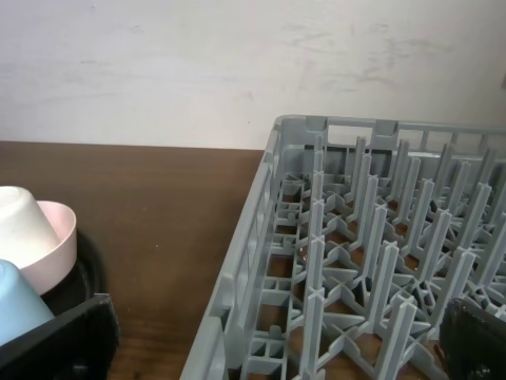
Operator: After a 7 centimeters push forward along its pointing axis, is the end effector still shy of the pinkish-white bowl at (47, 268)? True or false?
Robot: True
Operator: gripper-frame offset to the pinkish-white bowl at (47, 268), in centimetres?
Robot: In the end effector's own frame, reaching the pinkish-white bowl at (47, 268) takes a move of 20.4 centimeters to the left, 11.7 centimeters down and 16.9 centimeters forward.
